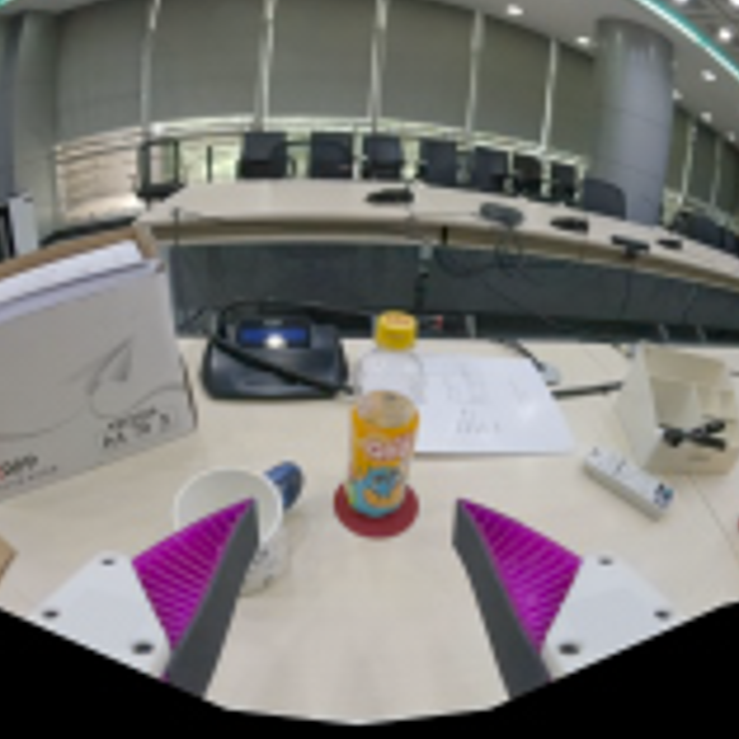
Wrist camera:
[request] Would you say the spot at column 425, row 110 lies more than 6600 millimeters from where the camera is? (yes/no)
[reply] No.
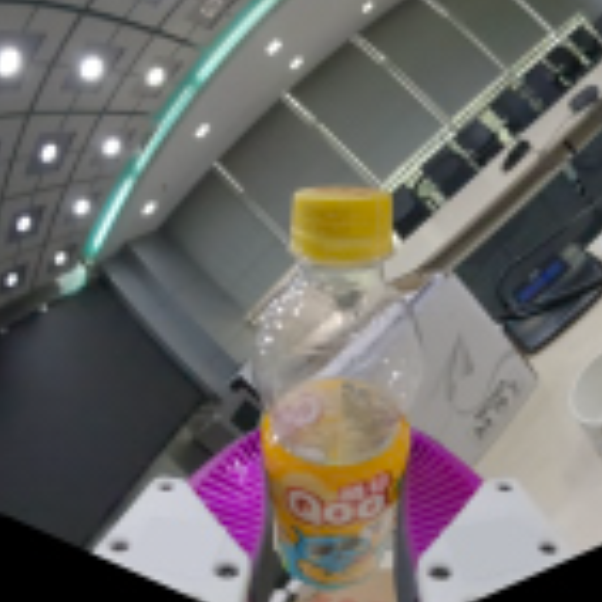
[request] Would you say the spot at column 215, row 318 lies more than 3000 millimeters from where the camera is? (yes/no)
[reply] Yes.
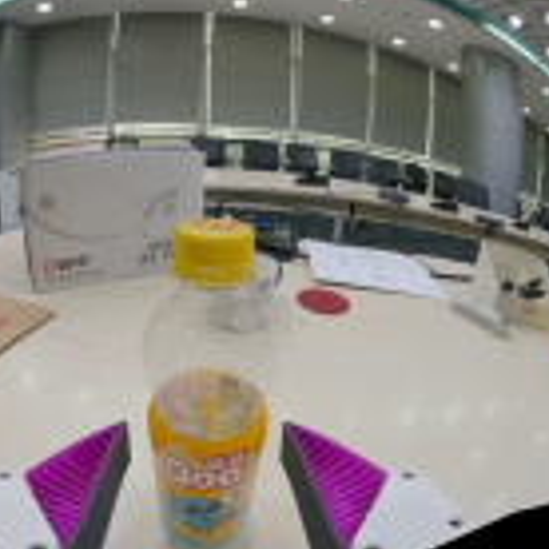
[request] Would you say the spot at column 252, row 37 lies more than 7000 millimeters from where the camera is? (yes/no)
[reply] No.
